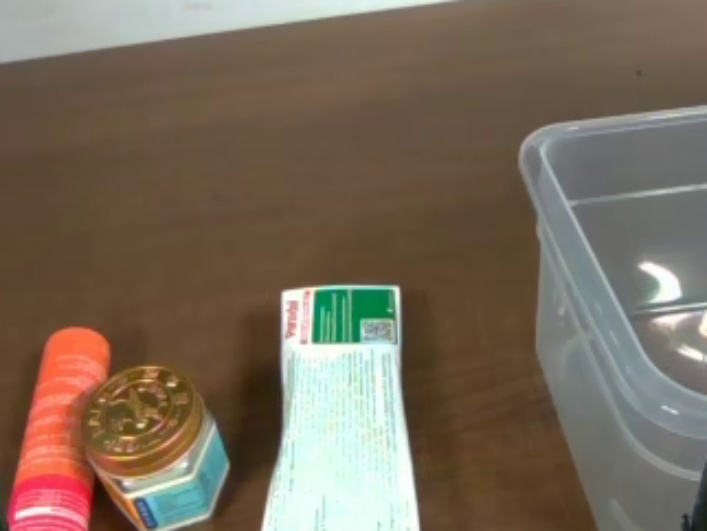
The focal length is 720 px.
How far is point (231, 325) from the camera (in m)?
0.333
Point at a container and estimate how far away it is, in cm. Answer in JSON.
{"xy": [156, 450], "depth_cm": 23.1}
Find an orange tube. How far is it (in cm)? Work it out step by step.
Location: (49, 507)
Opposite edges: (16, 479), (91, 493)
Span in the image = √((91 - 16)² + (493 - 479)²) = 76 px
True span ≈ 2.6 cm
Distance = focal length · true span / span in the image = 720 · 2.6 / 76 = 24.6 cm
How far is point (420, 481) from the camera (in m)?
0.264
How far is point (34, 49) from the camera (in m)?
0.582
